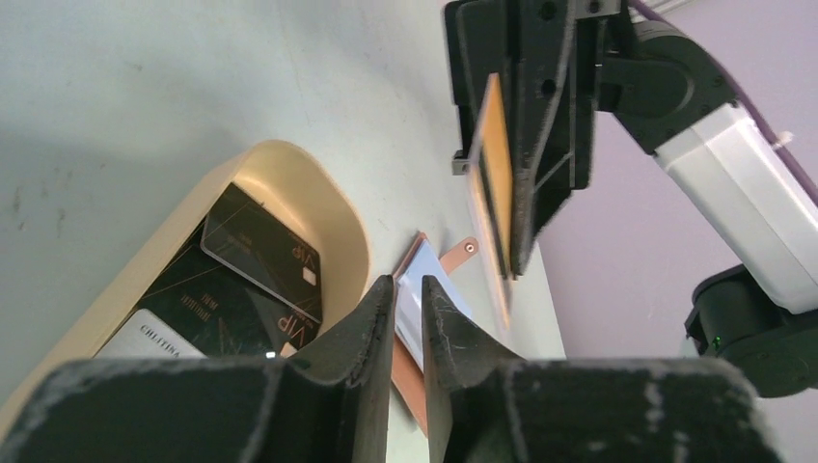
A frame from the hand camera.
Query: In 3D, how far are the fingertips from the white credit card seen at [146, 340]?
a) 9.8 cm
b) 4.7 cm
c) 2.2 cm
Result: a
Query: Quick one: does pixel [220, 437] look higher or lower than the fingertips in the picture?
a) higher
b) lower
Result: b
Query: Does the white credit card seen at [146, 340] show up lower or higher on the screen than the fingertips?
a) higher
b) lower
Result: b
